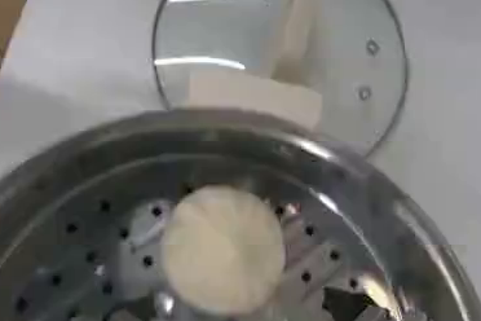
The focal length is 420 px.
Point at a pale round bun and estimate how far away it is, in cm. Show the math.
Pixel: (223, 245)
Opposite edges: (223, 187), (223, 313)
Span in the image = 313 - 187 = 126 px
Physical span ≈ 6.8 cm
Distance = focal length · physical span / span in the image = 420 · 6.8 / 126 = 22.7 cm
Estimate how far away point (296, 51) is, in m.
0.389
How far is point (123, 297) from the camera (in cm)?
26.1
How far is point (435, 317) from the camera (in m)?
0.230
